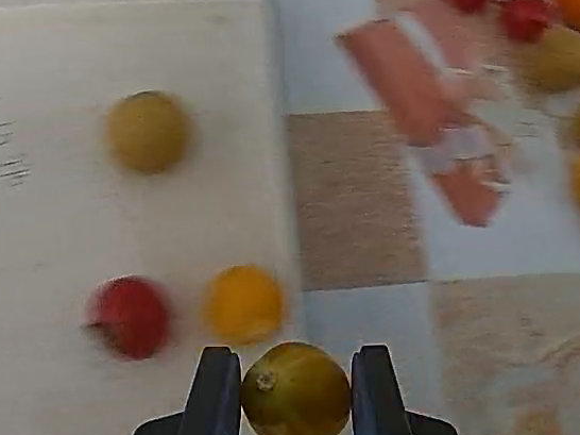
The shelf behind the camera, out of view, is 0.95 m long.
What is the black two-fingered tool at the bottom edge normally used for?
Gripping and moving objects

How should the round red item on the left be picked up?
Gently, without squeezing hard

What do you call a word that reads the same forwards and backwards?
A palindrome

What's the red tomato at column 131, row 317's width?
about 2.4 centimetres

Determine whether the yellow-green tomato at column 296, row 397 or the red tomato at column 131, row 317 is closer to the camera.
the yellow-green tomato

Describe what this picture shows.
A gripper holds a round yellow-green fruit beside a pale tray or board with red, orange and yellowish fruits on it, on a surface with a checked pattern.

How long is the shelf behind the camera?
The shelf is 0.95 m long.

